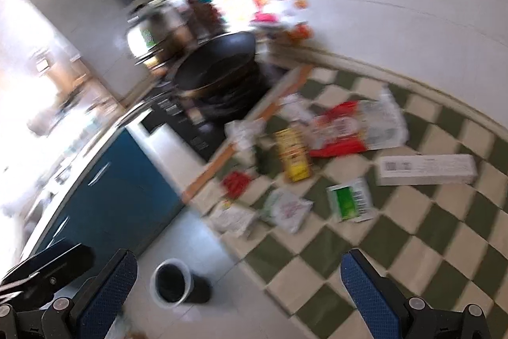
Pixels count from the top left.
Input: Suppose the picture is shown in a mirror. Does the small bin located at column 173, row 283 then appear on the right?
1) yes
2) no
Output: 1
Input: If image x increased to the left instead, would the x of the red wrapper minus the x of the green sachet located at column 350, row 199 be positive or negative?
1) negative
2) positive
Output: 2
Input: Interpolating halfway from the red wrapper toward the green sachet located at column 350, row 199, is the new point to the left or right of where you started?
1) left
2) right
Output: 2
